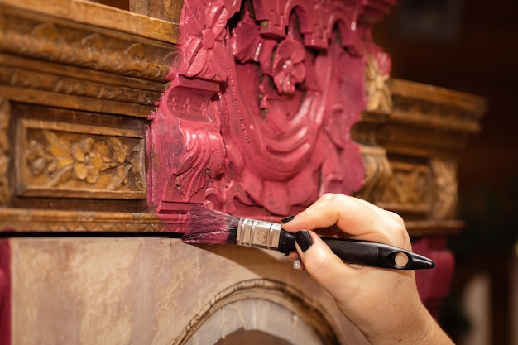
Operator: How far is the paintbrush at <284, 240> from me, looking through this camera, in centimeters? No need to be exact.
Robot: Estimated at 96 centimeters.
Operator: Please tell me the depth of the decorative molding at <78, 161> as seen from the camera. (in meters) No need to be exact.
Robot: That's 0.88 meters.
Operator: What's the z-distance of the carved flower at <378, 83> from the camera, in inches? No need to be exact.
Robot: Approximately 46 inches.
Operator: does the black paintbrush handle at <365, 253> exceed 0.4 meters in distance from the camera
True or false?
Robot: true
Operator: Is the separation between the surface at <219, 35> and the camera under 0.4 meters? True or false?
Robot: false
